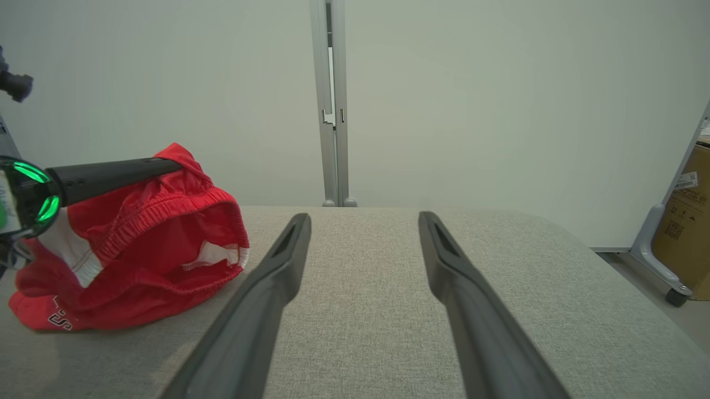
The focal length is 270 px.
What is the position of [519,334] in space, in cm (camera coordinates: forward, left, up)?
(6.2, -3.8, -3.1)

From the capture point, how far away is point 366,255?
346 mm

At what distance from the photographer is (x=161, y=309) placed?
25.2 centimetres

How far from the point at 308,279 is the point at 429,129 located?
0.529 m

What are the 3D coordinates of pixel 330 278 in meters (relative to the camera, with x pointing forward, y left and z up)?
(0.307, 0.027, -0.091)

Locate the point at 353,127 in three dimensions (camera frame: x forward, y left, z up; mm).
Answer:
(693, 3, 180)

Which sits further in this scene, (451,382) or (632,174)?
(632,174)

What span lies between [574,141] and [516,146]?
0.508ft

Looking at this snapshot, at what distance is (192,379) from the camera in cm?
5.2

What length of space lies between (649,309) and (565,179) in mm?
567

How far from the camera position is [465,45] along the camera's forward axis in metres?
0.611

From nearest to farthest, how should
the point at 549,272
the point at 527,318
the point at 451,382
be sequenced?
the point at 451,382 → the point at 527,318 → the point at 549,272

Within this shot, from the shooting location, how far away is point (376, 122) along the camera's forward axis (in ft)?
2.257

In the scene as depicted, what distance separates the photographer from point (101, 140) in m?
0.705

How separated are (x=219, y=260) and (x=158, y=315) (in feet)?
0.231

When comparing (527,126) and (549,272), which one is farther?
(527,126)

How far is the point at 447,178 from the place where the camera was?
0.750 meters

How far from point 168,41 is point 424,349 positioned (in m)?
0.785

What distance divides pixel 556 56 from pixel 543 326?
0.645m

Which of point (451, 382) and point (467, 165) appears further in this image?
point (467, 165)

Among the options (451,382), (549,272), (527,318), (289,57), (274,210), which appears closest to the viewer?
(451,382)

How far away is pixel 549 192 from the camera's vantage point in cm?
76.6

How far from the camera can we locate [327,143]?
0.711 metres
